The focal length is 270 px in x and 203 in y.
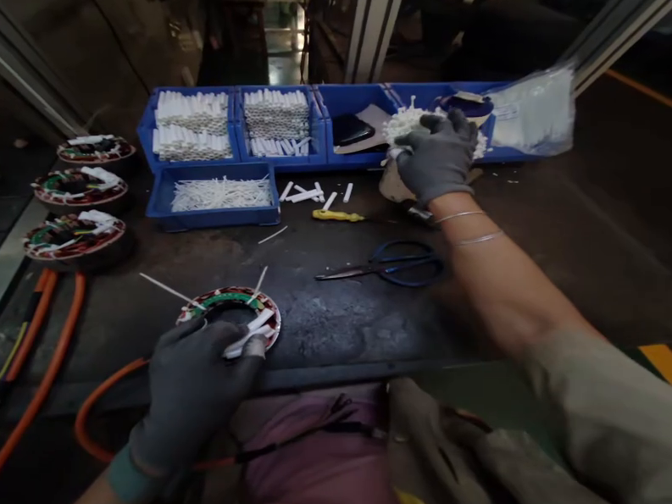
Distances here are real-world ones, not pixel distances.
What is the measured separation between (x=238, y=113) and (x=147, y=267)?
0.383 meters

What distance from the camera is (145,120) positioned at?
0.419m

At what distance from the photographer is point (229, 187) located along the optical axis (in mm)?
453

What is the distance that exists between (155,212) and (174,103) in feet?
0.944

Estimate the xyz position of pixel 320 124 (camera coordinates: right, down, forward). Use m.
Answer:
(-0.029, -0.301, 0.458)

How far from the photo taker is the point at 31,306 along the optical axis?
33.1cm

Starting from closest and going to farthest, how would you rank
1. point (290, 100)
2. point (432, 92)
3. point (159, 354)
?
point (159, 354) < point (290, 100) < point (432, 92)

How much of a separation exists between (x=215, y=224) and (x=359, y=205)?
0.835ft

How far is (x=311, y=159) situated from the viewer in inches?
18.86

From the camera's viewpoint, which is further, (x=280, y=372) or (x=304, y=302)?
(x=304, y=302)

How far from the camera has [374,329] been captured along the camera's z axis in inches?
14.74

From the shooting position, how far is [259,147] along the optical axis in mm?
541

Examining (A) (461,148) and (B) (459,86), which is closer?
(A) (461,148)

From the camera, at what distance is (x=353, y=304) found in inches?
15.27

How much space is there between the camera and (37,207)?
426mm

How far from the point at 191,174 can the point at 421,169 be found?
1.237 feet

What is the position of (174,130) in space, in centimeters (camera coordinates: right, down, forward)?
(-28.1, -27.9, 42.6)

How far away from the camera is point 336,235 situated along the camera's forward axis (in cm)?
44.8

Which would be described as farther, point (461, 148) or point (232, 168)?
point (232, 168)

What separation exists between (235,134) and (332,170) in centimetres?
20.2

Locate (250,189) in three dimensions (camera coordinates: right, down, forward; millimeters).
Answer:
(-156, -150, 465)

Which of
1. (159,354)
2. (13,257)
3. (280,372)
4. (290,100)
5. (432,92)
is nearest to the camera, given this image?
(159,354)

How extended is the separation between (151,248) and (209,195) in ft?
0.494
